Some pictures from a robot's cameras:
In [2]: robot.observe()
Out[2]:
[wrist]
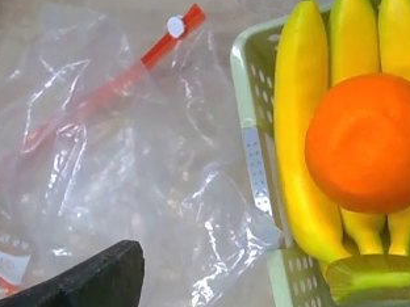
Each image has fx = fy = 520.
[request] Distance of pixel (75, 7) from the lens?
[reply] 50.3 cm.
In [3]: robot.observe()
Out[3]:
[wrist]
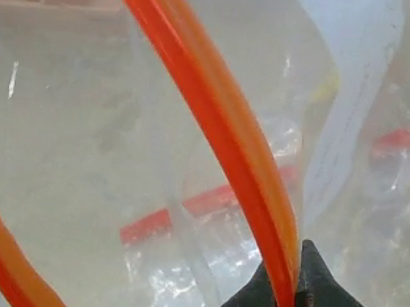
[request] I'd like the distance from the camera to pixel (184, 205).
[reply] 38.7 cm.
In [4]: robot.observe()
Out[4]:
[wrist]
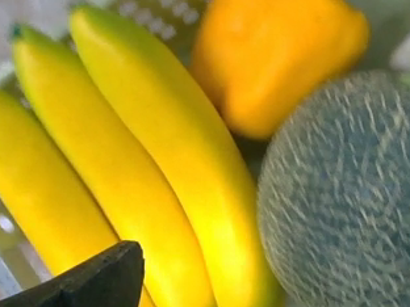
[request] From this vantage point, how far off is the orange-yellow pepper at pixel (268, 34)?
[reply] 22.3 cm.
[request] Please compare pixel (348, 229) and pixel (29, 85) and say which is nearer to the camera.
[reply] Pixel (348, 229).
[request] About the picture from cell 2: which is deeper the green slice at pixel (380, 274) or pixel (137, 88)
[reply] Pixel (137, 88).
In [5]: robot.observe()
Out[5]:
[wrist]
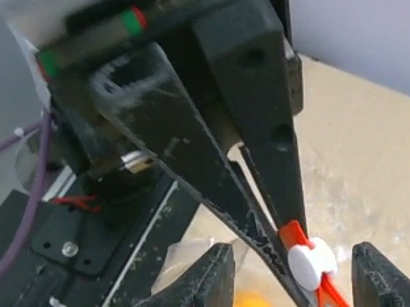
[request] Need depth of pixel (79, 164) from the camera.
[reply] 41.5 cm.
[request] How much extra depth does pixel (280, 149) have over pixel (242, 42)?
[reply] 3.2 cm.
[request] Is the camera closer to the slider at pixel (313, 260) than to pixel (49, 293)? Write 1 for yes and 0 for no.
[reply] 1
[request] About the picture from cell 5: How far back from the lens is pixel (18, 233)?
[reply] 49.5 cm.
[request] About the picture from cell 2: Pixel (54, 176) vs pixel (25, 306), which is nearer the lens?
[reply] Pixel (25, 306).
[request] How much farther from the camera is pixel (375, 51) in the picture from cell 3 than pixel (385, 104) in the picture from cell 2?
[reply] 10.1 cm.
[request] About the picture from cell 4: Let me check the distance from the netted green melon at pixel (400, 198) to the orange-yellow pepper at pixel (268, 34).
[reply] 9.6 cm.
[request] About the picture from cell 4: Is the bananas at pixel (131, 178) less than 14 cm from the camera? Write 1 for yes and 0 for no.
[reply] 0
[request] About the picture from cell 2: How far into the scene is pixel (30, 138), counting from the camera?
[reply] 49.8 cm.
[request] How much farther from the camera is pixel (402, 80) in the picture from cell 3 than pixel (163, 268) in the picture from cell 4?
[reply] 10.6 cm.
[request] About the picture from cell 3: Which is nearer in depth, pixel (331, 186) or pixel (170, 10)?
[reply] Pixel (170, 10).
